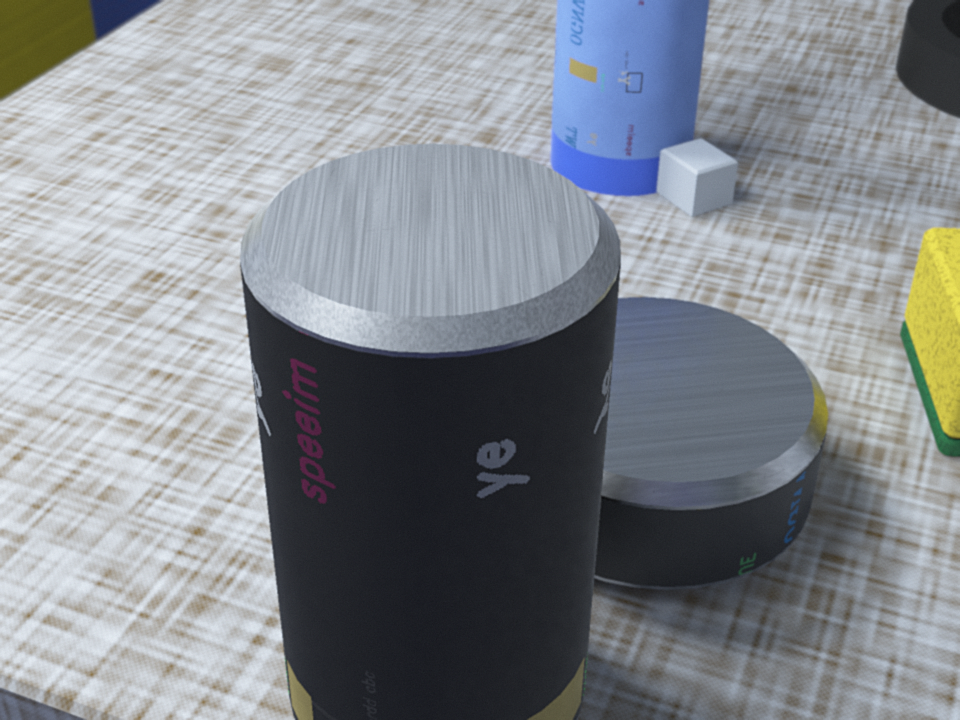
The surface at (396,245) lies at roughly 0.224 meters from the camera.
The Euclidean distance from the can located at (433,430) to the block located at (696,177) measures 0.272 meters.
The image puts the can located at (433,430) at a depth of 0.216 meters.
From the viewpoint of this photo, the block located at (696,177) is 0.464 meters away.
The difference in camera distance, the surface at (415,140) minus the surface at (946,335), is 0.152 meters.
The vector from the surface at (396,245) to the surface at (921,352) has a length of 0.220 meters.
